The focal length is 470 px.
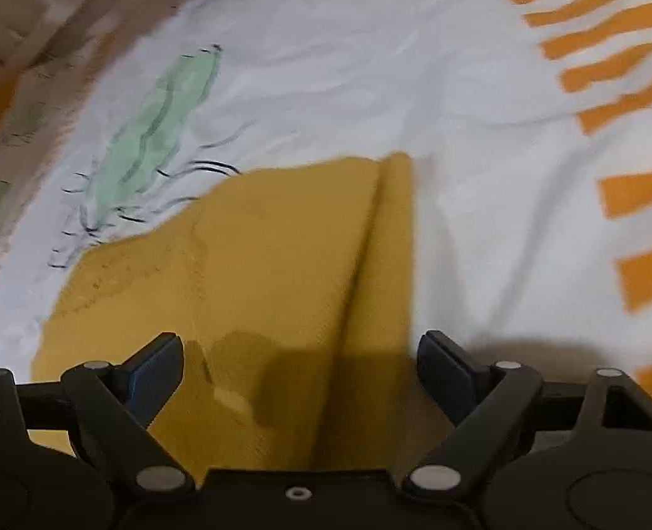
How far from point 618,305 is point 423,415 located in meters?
0.060

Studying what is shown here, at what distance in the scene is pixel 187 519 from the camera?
0.051 metres

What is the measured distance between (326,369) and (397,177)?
0.078m

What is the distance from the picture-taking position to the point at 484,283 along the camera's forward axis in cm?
13.7

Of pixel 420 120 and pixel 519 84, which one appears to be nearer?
pixel 519 84

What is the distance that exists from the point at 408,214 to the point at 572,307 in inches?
2.61

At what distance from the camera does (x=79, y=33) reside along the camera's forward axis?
42.81 inches

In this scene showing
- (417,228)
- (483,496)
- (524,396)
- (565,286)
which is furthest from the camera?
(417,228)

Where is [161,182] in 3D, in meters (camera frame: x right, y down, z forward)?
(-0.127, -0.063, 0.342)

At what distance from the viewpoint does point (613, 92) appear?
0.444ft

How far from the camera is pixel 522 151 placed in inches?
5.96

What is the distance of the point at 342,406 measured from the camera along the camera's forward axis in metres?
0.122

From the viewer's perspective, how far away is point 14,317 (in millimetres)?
436

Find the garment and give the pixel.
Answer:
[245,263]

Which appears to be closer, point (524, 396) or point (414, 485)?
point (414, 485)

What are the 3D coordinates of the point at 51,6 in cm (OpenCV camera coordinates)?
(-77.1, -72.1, 100.1)

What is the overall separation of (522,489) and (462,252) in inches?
3.97

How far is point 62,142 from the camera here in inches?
30.84
